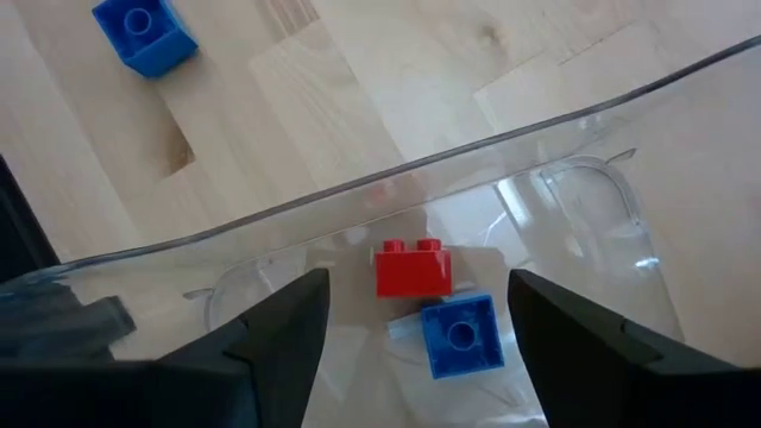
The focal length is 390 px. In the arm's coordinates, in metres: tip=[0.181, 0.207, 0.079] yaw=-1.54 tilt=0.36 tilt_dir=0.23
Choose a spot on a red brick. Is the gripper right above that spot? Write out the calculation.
Red brick: at (414, 268)
Spot straight below the gripper: (417, 258)
Gap right in the picture: about -0.001 m
Gap up in the picture: about -0.004 m
Picture right, in the arm's axes = (cos(yaw), sin(yaw)) = (cos(-1.54), sin(-1.54)) = (0.031, -1.000)
Picture up, in the arm's axes = (-sin(yaw), cos(yaw)) = (1.000, 0.031)
Move = gap right * picture right + gap up * picture up = -0.001 * (0.031, -1.000) + (-0.004) * (1.000, 0.031) = (-0.004, 0.001) m
New position = tip + move = (0.181, 0.207) + (-0.004, 0.001) = (0.177, 0.208) m
Distance to move = sqrt((-0.004)^2 + 0.001^2) = 0.004 m
Lined up (within 0.02 m)? 0.004 < 0.02, so yes
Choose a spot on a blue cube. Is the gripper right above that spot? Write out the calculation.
Blue cube: at (461, 335)
Spot straight below the gripper: (417, 258)
Gap right in the picture: about 0.020 m
Gap up in the picture: about -0.036 m
Picture right, in the arm's axes = (cos(yaw), sin(yaw)) = (cos(-1.54), sin(-1.54)) = (0.031, -1.000)
Picture up, in the arm's axes = (-sin(yaw), cos(yaw)) = (1.000, 0.031)
Move = gap right * picture right + gap up * picture up = 0.020 * (0.031, -1.000) + (-0.036) * (1.000, 0.031) = (-0.035, -0.021) m
New position = tip + move = (0.181, 0.207) + (-0.035, -0.021) = (0.146, 0.186) m
Distance to move = sqrt((-0.035)^2 + (-0.021)^2) = 0.041 m
Lined up (within 0.02 m)? 0.041 >= 0.02, so no
